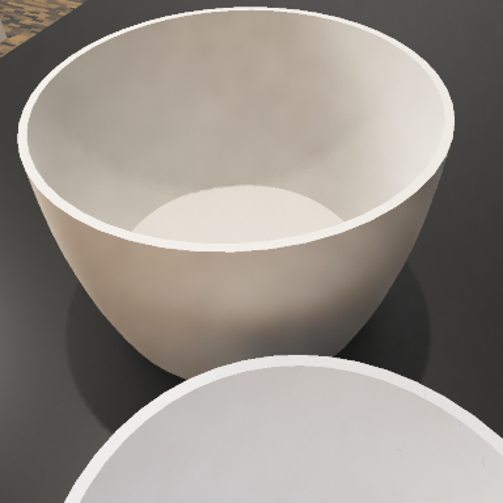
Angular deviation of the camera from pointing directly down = 44°
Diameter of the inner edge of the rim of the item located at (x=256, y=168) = 16.6 centimeters
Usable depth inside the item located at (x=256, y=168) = 10.2 centimeters
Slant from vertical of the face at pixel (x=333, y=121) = 8°
